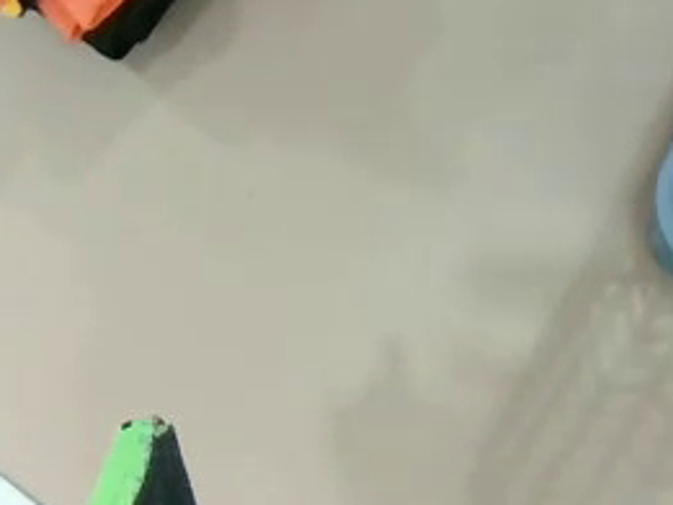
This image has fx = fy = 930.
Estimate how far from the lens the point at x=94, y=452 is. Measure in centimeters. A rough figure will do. 40 centimeters
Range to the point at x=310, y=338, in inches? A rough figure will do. 15 inches
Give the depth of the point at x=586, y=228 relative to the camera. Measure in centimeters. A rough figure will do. 36 centimeters
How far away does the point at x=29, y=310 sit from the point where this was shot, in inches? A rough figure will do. 16 inches
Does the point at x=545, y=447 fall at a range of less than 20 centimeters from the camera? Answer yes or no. no
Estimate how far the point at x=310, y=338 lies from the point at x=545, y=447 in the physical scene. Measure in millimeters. 104 millimeters
